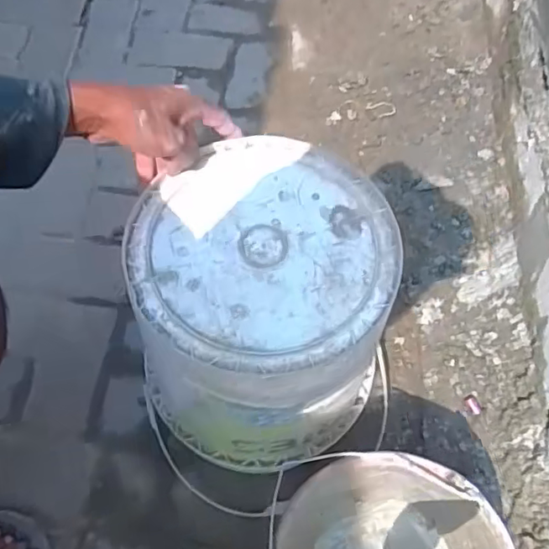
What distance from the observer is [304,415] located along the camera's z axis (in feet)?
1.87

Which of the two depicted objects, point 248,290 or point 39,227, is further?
point 39,227

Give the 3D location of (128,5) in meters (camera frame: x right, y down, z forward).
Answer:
(-0.309, -0.571, 1.214)

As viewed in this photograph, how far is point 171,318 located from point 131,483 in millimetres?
369

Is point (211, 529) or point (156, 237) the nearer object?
point (156, 237)

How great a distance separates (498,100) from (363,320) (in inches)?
27.90

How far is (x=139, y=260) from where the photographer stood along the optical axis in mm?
519

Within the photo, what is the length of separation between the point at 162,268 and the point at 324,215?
160mm

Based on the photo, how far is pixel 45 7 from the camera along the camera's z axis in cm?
121.0

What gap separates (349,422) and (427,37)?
0.81m

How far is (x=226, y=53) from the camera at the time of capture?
1151mm

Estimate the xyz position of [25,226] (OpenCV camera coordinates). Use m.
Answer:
(-0.416, -0.081, 0.956)

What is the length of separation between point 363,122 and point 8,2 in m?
0.80

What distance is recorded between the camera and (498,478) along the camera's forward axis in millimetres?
743

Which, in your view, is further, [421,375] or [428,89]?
[428,89]

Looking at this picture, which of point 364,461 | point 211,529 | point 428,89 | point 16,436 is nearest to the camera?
point 364,461

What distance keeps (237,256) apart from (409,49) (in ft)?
2.64

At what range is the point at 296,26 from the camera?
1.16 meters

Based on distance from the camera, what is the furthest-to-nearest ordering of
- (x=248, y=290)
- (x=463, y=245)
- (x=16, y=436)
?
(x=463, y=245)
(x=16, y=436)
(x=248, y=290)

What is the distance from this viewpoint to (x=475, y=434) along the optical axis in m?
0.77

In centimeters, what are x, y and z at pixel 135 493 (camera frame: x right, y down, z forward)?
(-18.2, 28.6, 74.3)

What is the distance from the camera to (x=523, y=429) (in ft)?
2.45

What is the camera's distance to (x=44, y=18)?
121.2 centimetres
